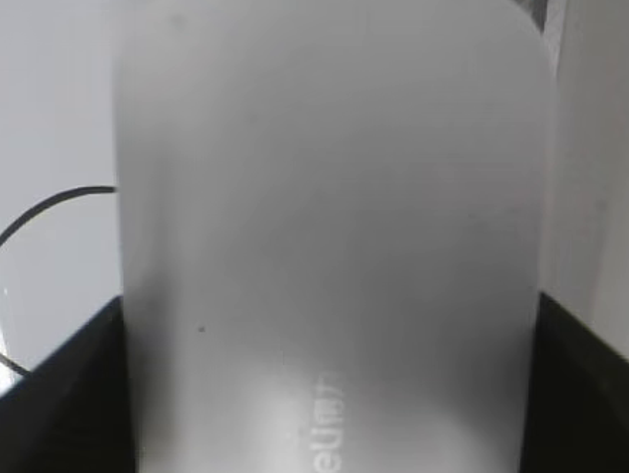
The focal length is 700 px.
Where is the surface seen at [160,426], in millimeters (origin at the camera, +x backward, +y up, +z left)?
(-111, -29, 24)

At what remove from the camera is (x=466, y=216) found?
3.97 inches

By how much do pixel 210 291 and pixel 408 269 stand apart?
2.9cm

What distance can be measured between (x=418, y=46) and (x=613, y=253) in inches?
4.98

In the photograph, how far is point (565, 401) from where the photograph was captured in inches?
3.62

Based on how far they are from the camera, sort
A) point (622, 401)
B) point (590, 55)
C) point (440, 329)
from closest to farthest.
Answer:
point (622, 401) < point (440, 329) < point (590, 55)

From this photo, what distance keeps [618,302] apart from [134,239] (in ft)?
0.498

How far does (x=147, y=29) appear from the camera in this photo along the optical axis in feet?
0.322

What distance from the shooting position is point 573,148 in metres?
0.187

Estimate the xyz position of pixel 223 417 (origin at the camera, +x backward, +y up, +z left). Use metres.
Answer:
(-0.110, -0.027, 0.014)

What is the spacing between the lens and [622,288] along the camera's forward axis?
0.201 metres

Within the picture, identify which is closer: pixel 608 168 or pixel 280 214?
pixel 280 214

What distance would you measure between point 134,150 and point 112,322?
26 millimetres

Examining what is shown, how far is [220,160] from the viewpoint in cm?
10.0

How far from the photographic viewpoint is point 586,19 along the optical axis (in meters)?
0.175

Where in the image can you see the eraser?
(331, 203)

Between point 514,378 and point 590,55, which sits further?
point 590,55

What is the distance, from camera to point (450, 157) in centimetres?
9.9
